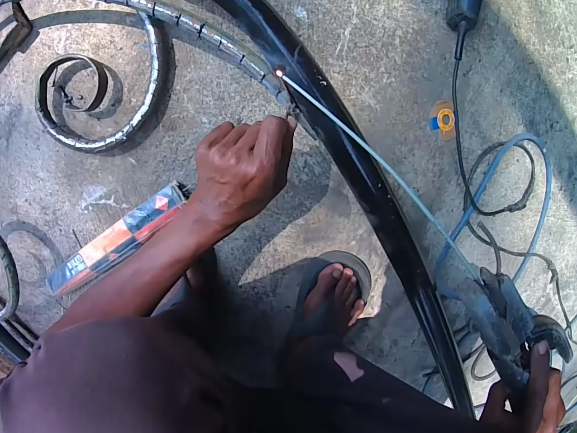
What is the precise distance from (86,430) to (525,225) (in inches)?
28.03

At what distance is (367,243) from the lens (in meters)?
0.515

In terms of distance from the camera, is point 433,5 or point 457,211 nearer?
point 433,5

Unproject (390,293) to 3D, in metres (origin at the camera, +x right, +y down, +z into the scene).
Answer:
(0.176, 0.130, 0.555)

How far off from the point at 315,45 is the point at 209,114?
0.172 m

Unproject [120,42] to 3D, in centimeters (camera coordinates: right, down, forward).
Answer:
(-22.4, -23.9, 38.4)

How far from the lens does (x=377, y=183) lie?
381mm

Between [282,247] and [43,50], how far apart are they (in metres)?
0.474

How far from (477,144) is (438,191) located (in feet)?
0.336

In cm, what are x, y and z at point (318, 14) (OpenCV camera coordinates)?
(5.1, -26.6, 40.2)

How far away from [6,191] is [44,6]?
0.320m

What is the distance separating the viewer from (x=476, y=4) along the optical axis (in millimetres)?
364

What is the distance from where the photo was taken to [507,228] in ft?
1.799

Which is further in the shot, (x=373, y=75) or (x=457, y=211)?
(x=457, y=211)

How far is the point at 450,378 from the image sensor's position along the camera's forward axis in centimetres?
53.0

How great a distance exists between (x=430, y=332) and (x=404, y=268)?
14.5 cm

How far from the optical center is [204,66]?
0.410 meters

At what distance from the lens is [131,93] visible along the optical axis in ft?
1.346

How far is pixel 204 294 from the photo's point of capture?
1.578 ft

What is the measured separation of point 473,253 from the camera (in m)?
0.550
